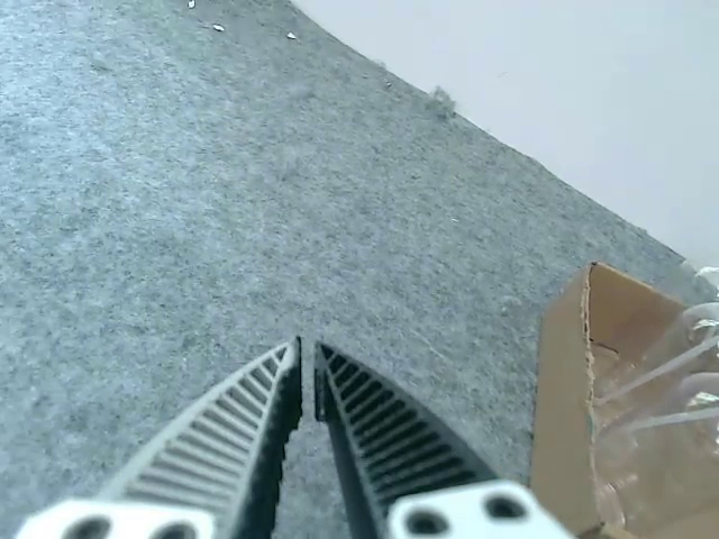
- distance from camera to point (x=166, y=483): 88 millimetres
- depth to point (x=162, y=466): 92 millimetres
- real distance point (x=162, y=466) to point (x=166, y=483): 4 millimetres
